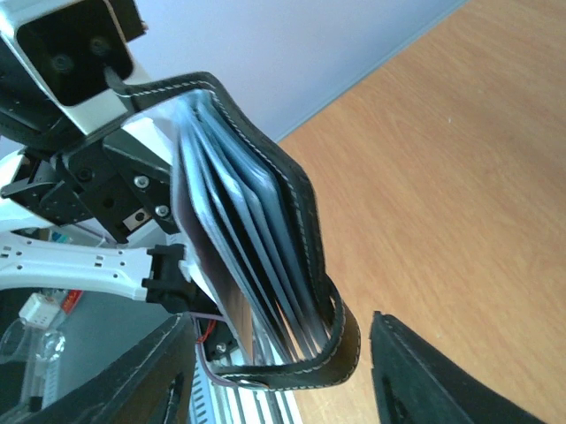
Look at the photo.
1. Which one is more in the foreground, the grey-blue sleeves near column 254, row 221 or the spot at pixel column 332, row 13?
The grey-blue sleeves near column 254, row 221
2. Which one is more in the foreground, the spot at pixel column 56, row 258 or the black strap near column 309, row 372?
The black strap near column 309, row 372
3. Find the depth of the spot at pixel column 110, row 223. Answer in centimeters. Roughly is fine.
Approximately 20 centimeters
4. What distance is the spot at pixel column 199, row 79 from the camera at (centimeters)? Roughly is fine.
Approximately 12 centimeters
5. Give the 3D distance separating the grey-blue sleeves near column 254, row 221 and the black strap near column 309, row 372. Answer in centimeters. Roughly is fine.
Approximately 5 centimeters
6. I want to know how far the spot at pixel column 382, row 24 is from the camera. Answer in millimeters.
Approximately 675 millimeters
